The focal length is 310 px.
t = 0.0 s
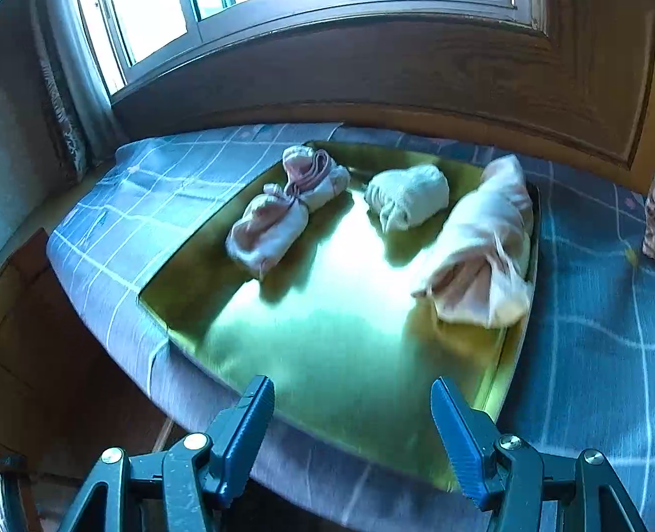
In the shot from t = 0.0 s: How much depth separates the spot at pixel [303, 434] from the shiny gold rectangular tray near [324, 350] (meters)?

0.041

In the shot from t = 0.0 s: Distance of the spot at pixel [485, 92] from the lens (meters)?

0.337

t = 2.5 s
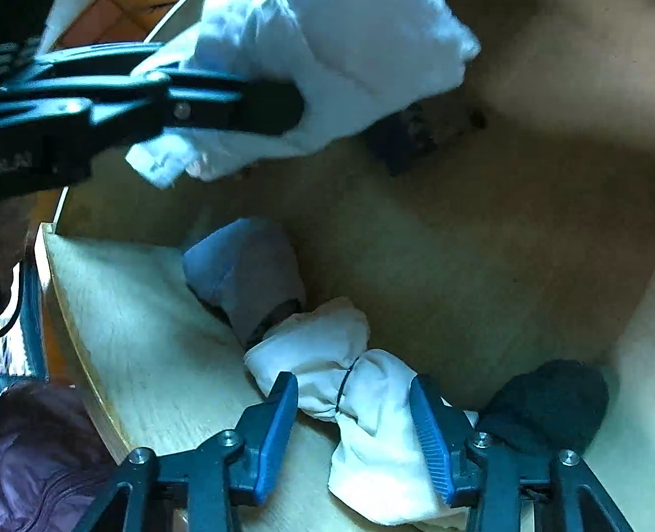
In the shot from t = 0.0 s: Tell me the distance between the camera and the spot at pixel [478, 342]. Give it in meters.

0.201

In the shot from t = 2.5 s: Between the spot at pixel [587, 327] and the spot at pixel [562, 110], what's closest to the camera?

spot at pixel [587, 327]

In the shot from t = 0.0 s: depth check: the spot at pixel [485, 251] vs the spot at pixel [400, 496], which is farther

spot at pixel [485, 251]

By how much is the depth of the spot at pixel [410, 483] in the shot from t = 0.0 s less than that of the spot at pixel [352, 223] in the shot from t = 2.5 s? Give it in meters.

0.073

